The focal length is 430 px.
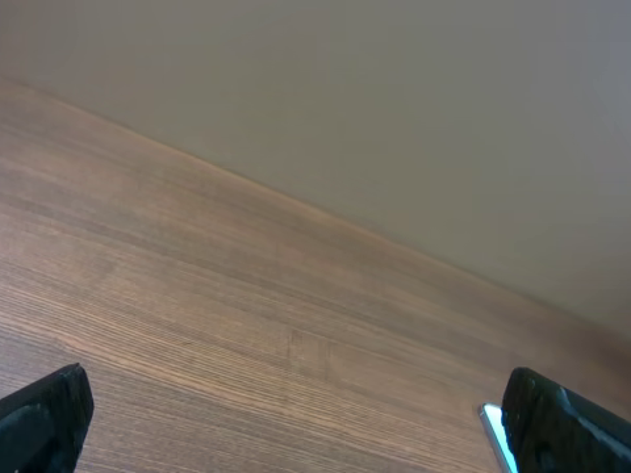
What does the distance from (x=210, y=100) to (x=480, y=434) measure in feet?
1.61

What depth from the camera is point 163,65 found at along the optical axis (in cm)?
54.0

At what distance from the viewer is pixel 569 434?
2.92 inches

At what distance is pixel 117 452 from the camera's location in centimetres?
23.4

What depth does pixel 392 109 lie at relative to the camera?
22.48 inches

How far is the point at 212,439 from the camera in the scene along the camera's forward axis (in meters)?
0.27

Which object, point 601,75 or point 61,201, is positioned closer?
point 61,201

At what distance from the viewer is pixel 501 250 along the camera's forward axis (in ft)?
2.23

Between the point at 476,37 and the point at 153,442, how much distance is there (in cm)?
54.9

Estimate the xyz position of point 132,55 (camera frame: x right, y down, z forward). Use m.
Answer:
(-0.233, -0.230, 0.534)

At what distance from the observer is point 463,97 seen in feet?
1.85

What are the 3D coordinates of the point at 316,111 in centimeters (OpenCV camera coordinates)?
(0.0, -16.8, 57.1)

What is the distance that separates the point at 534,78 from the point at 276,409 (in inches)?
20.25

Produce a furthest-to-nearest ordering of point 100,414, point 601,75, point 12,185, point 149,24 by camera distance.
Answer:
1. point 601,75
2. point 149,24
3. point 12,185
4. point 100,414

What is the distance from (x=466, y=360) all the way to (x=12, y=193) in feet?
1.58

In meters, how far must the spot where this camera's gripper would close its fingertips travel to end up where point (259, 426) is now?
0.22

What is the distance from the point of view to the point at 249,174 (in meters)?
0.61

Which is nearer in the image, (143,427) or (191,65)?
(143,427)

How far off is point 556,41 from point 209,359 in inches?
21.62

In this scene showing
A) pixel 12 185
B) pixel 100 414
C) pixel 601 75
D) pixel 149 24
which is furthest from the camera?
pixel 601 75

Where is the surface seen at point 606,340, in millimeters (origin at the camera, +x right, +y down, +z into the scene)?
(483, 173, 714)

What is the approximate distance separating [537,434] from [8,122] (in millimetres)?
561

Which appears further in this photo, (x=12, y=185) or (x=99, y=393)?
(x=12, y=185)

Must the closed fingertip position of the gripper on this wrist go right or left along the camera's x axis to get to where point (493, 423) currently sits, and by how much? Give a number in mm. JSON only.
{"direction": "right", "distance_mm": 167}

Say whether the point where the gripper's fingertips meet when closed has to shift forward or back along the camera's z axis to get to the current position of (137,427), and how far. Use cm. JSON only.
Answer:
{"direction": "forward", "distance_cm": 15.5}

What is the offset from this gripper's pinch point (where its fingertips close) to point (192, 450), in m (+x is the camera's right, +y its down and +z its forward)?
(-0.071, 0.096, 0.160)

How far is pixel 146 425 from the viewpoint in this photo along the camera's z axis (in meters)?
0.25
